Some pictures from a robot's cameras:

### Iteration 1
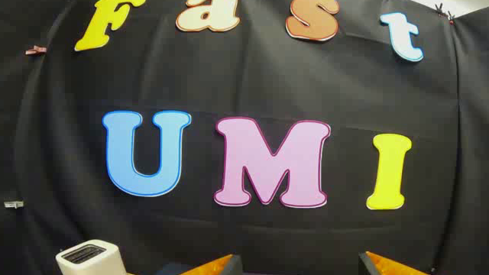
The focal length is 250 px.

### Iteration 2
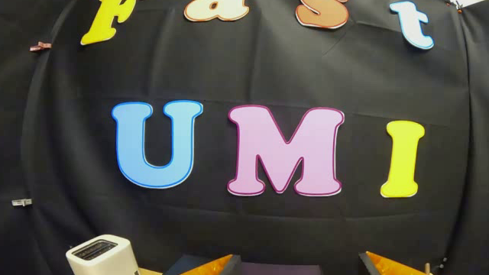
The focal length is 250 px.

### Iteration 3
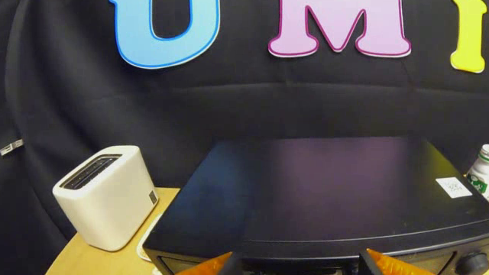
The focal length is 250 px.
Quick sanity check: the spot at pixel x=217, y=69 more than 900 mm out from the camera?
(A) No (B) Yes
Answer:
(A) No
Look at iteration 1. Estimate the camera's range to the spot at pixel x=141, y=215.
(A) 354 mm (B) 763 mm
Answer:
(B) 763 mm
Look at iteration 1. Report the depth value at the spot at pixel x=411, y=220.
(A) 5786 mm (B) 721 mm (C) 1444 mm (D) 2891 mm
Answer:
(B) 721 mm
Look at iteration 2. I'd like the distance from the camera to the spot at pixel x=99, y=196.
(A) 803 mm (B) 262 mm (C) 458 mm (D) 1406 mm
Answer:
(A) 803 mm
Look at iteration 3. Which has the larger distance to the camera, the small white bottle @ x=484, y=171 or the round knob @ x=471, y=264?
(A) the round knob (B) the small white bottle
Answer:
(B) the small white bottle
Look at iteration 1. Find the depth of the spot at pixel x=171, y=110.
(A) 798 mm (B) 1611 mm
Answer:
(A) 798 mm
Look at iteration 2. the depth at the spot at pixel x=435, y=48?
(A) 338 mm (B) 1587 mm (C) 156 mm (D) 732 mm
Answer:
(D) 732 mm
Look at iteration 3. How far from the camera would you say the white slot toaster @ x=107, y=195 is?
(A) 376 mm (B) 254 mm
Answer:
(A) 376 mm
